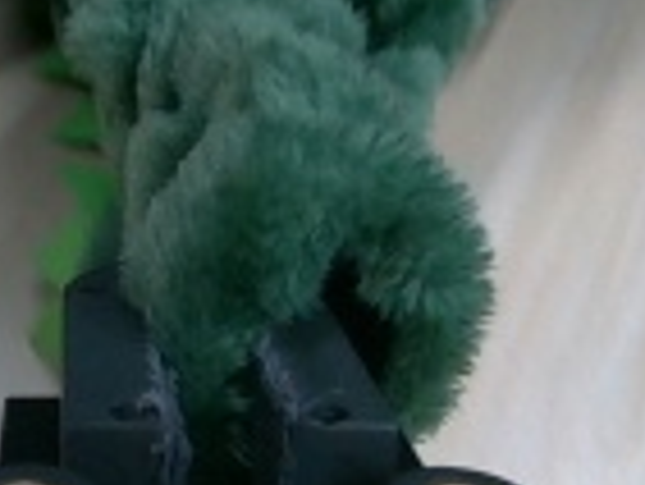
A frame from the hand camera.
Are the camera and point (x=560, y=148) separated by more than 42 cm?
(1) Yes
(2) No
2
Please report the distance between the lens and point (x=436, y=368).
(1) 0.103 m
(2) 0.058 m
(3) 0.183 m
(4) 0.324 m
1
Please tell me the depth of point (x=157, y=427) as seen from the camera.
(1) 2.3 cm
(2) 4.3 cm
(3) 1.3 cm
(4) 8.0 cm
4
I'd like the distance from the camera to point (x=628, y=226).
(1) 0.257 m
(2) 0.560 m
1
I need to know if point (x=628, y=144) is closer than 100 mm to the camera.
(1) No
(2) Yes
1
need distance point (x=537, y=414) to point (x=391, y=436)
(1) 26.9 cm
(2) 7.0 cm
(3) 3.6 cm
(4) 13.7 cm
4
